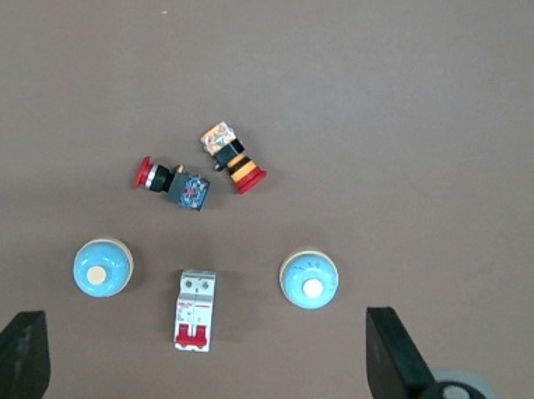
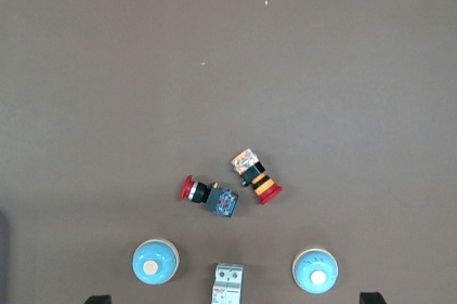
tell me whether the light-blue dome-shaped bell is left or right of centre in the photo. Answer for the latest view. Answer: left
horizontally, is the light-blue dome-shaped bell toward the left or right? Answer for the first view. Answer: left
